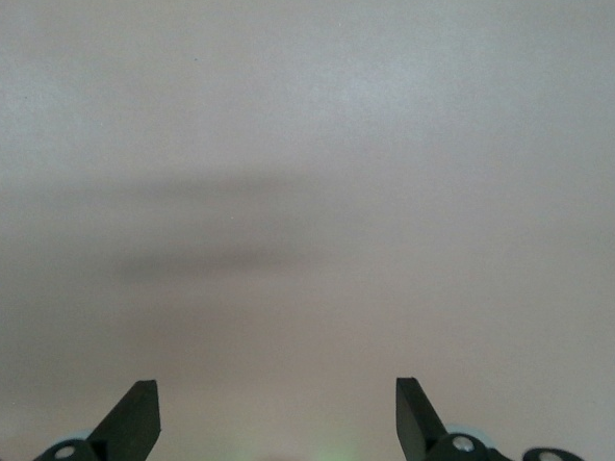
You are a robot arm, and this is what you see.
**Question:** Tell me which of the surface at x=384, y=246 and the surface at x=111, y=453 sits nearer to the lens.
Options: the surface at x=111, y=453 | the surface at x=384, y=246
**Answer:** the surface at x=111, y=453

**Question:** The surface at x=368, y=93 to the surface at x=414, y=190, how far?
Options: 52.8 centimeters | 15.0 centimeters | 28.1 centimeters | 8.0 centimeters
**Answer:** 15.0 centimeters

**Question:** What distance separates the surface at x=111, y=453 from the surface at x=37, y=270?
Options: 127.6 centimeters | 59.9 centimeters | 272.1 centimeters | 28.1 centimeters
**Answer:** 59.9 centimeters

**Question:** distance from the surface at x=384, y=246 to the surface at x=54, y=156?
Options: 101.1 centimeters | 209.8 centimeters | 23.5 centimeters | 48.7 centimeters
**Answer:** 48.7 centimeters

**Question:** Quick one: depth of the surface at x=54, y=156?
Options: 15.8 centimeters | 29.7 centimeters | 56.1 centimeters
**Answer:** 56.1 centimeters

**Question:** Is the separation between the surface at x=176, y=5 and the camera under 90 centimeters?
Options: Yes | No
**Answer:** Yes

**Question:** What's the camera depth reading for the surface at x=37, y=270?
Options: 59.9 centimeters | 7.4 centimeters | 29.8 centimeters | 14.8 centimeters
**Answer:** 59.9 centimeters

